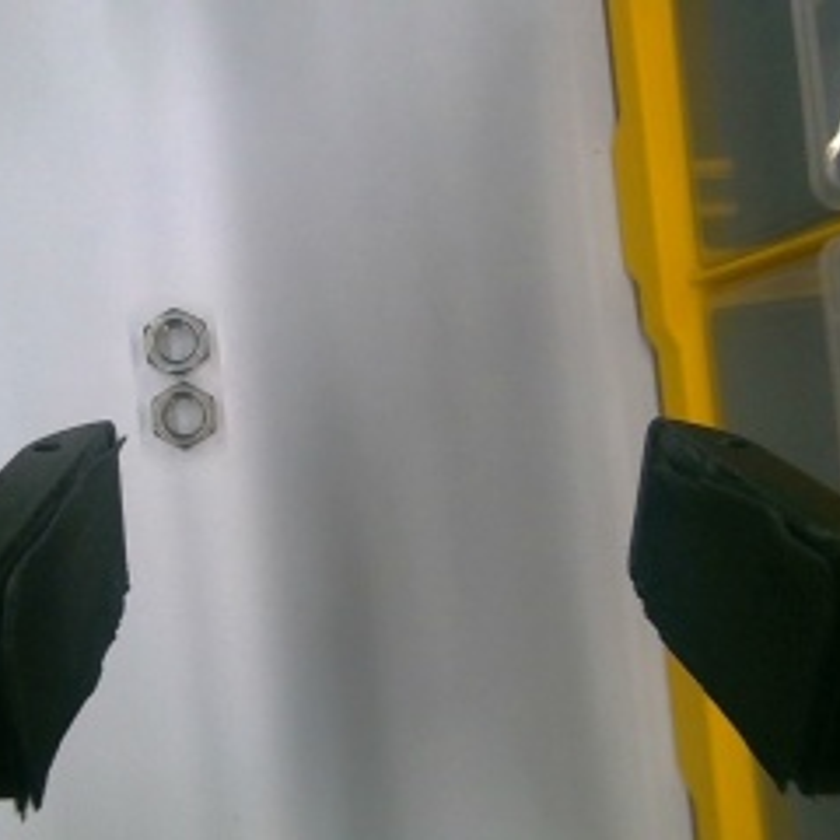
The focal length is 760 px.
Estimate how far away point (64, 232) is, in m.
0.263
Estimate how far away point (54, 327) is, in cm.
26.1
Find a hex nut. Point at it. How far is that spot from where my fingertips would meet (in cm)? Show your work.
Where the fingertips would meet: at (370, 464), depth ~ 11.2 cm
Hex nut: at (183, 407), depth ~ 26.6 cm
Forward = object depth - fingertip depth = 26.6 - 11.2 = 15.4 cm
Right of the fingertips ~ -5.3 cm
Down from the fingertips ~ -1.1 cm
Total distance = sqrt(forward**2 + right**2 + down**2) = sqrt(15.4**2 + (-5.3)**2 + (-1.1)**2) = 16.3 cm
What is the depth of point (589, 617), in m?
0.282
